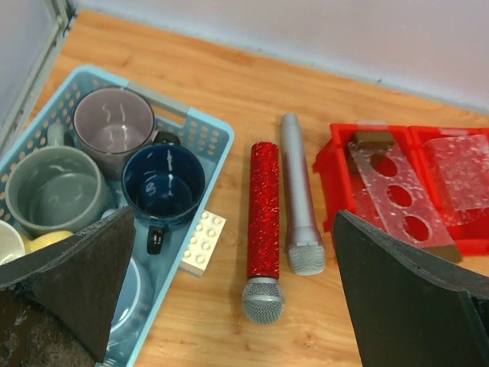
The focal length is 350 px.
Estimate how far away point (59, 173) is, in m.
0.399
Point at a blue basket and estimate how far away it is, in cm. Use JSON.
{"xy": [205, 133], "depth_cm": 44.0}
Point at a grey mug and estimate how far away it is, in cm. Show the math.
Pixel: (115, 129)
Opposite edges: (90, 155), (149, 105)
Size in the image = √((149 - 90)² + (155 - 105)²) = 77 px
True size ≈ 9.1 cm
Depth = focal length × true size / size in the image = 350 × 9.1 / 77 = 41.4 cm
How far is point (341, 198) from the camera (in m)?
0.439
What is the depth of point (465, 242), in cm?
47.0
